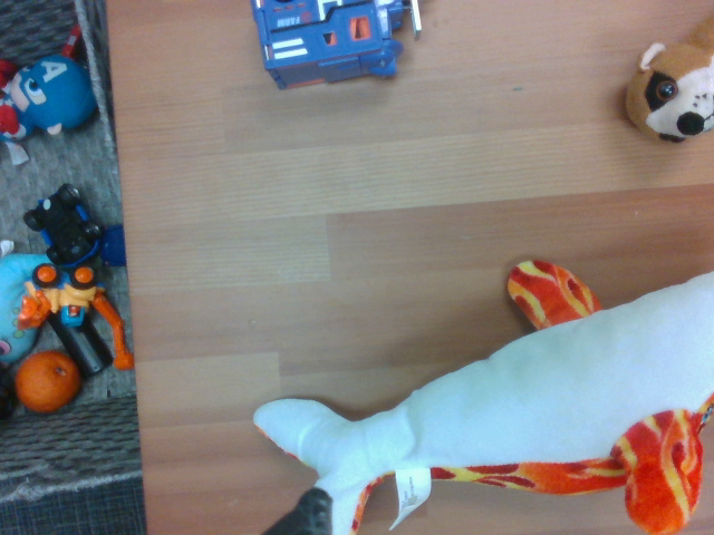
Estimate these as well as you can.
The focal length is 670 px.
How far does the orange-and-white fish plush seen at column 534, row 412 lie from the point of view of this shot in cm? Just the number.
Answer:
33
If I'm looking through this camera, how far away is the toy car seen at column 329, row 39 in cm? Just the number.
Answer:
40
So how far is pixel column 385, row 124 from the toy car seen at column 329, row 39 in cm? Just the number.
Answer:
6
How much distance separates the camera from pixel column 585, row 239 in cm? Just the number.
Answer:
43
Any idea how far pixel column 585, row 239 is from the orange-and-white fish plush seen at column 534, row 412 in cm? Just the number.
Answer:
15
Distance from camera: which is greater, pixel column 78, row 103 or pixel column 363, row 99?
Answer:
pixel column 78, row 103
